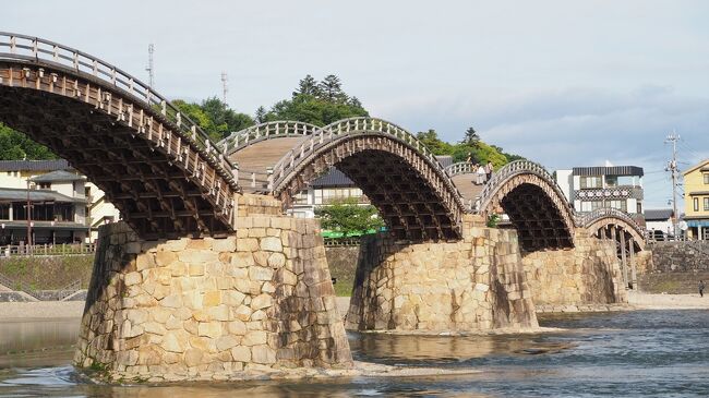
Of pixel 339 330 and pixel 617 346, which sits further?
pixel 617 346

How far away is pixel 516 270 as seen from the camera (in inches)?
2717

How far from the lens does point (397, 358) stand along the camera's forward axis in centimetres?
5188

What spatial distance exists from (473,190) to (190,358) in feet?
133

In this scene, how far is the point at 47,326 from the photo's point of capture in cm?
7550

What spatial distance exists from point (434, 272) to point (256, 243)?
2523cm

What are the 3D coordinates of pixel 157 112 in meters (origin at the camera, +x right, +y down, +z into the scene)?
(-6.69, -2.93, 40.12)

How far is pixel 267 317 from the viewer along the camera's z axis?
42.4 metres

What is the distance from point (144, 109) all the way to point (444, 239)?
32.1 m

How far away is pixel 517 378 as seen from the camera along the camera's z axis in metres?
44.3

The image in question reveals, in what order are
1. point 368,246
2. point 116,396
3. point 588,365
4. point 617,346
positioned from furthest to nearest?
point 368,246, point 617,346, point 588,365, point 116,396

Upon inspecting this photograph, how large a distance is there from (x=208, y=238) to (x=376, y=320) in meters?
25.1

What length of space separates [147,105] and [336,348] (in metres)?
11.7

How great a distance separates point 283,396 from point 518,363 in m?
15.4

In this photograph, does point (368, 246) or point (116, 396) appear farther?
point (368, 246)

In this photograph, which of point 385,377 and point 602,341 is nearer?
point 385,377

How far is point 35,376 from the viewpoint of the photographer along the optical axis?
145 feet

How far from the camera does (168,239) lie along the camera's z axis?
4419 cm

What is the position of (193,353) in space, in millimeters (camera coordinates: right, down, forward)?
(-5760, 5545, 42281)

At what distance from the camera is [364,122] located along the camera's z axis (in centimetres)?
5847

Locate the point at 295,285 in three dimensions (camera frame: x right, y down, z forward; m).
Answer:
(-2.18, 3.16, 43.31)

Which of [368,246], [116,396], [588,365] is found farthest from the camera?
[368,246]

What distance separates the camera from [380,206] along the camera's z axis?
67375 mm
